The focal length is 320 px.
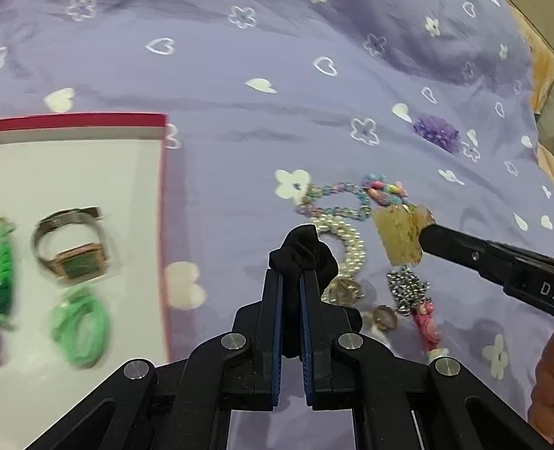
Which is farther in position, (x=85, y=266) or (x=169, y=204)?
(x=169, y=204)

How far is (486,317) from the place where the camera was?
0.819 ft

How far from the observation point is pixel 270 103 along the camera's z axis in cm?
34.8

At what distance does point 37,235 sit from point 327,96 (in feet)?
1.214

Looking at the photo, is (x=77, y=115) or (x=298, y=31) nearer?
(x=77, y=115)

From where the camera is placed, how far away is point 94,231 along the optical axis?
0.213 metres

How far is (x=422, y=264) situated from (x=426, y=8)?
1.661ft

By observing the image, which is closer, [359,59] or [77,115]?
[77,115]

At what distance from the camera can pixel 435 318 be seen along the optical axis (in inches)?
9.72

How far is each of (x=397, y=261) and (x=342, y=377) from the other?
0.147 meters

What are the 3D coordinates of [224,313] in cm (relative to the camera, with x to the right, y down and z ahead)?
(-3.6, 6.0, 20.7)

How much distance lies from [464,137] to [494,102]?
0.201 metres

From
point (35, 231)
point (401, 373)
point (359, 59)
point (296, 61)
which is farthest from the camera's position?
point (359, 59)

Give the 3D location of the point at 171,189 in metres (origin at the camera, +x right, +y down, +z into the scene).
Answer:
(-0.090, -0.029, 0.258)

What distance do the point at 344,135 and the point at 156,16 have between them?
0.310m

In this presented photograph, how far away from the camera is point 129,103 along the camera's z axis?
0.297m

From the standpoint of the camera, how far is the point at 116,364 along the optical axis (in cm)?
16.5

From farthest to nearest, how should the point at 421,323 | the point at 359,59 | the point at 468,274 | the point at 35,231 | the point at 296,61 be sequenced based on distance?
the point at 359,59 → the point at 296,61 → the point at 468,274 → the point at 421,323 → the point at 35,231

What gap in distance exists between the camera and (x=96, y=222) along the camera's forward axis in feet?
0.683

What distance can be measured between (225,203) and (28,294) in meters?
0.177

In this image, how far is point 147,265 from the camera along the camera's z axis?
211 mm

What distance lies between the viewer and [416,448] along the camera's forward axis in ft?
0.148

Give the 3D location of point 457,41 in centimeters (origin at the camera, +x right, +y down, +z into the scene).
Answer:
(37.4, -37.3, 49.4)
